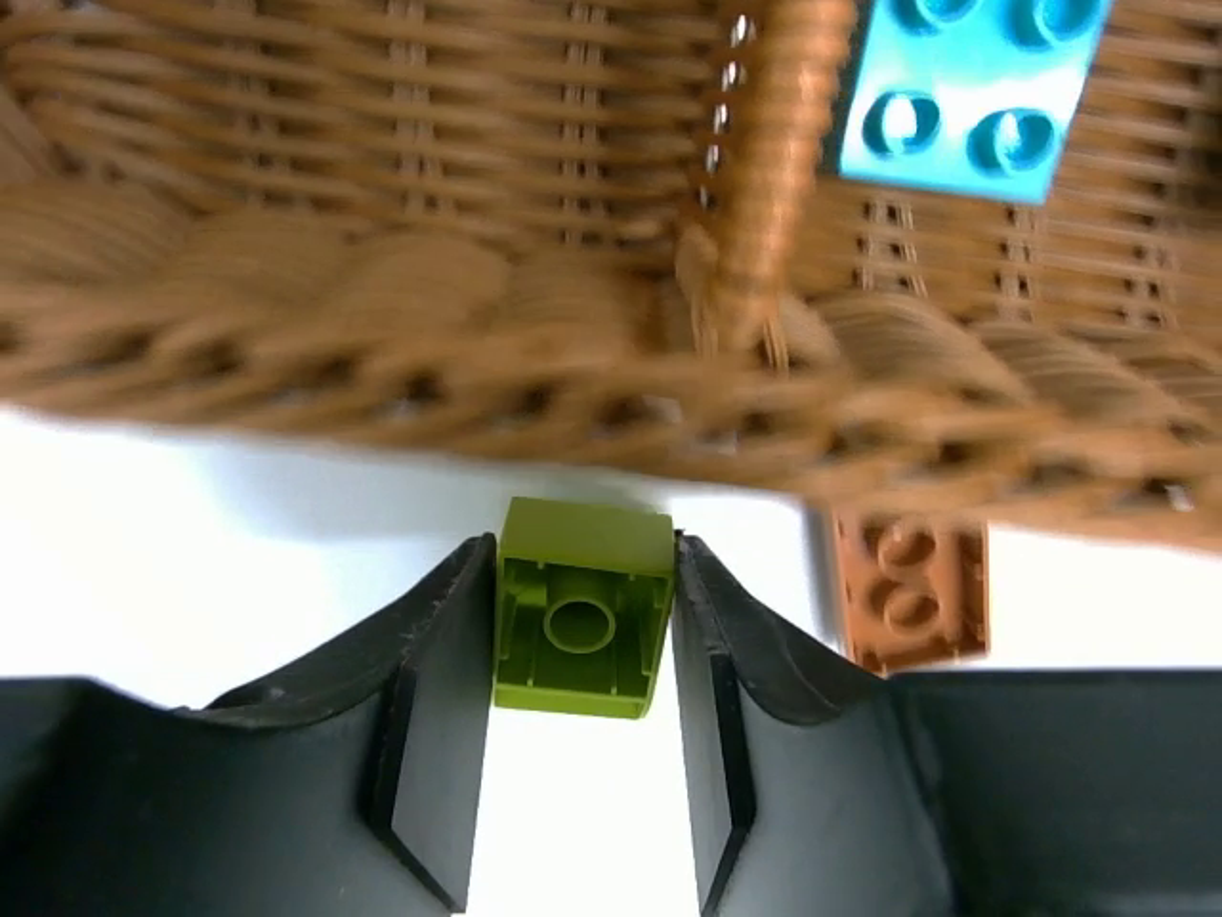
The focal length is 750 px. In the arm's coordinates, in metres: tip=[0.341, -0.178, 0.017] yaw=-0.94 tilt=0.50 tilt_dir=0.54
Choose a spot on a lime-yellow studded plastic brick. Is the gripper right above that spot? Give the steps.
Lime-yellow studded plastic brick: at (583, 572)
Going straight down, the gripper lands at: (584, 552)
Offset right in the picture ≈ -0.001 m
Offset up in the picture ≈ 0.004 m
Picture right, in the arm's axes = (cos(yaw), sin(yaw)) = (cos(-0.94), sin(-0.94)) = (0.590, -0.808)
Picture up, in the arm's axes = (-sin(yaw), cos(yaw)) = (0.808, 0.590)
Move = offset right · picture right + offset up · picture up = -0.001 · (0.590, -0.808) + 0.004 · (0.808, 0.590) = (0.003, 0.003) m
New position = tip + move = (0.341, -0.178) + (0.003, 0.003) = (0.344, -0.175) m
Length of the move = √(0.003² + 0.003²) = 0.004 m
Lined up (within 0.02 m)? 0.004 < 0.02, so yes
